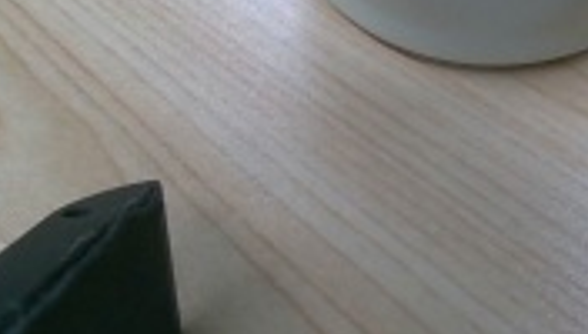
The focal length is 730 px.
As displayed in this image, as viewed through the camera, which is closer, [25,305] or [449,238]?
[25,305]

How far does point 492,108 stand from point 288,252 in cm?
3.8

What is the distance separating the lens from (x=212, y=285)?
0.348 ft

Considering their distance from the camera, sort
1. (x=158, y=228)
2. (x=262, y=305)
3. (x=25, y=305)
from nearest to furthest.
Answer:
(x=25, y=305) < (x=158, y=228) < (x=262, y=305)

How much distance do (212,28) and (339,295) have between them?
0.052 m

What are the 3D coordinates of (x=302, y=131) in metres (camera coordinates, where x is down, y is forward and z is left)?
(-0.005, 0.115, -0.002)

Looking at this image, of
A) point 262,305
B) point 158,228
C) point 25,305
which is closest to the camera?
point 25,305

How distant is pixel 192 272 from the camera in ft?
0.354

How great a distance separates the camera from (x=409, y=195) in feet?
0.350

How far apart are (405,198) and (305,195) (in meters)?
0.015

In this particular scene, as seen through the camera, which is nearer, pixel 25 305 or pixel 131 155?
pixel 25 305

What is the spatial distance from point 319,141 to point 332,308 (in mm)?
26

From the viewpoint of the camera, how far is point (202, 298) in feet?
0.347

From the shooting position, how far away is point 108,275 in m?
0.073

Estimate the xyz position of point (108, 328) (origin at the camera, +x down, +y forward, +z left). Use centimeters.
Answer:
(1.5, 7.3, 1.7)

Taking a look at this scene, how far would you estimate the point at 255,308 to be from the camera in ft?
0.340

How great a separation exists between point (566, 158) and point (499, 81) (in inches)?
0.66

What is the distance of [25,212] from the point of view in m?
0.117

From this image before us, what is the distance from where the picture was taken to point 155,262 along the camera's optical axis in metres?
0.082

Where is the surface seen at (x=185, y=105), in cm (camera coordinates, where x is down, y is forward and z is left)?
(-1.0, 12.1, 1.6)

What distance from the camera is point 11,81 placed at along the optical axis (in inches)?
5.07

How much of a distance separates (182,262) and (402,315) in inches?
1.28

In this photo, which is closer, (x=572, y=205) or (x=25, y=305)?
(x=25, y=305)
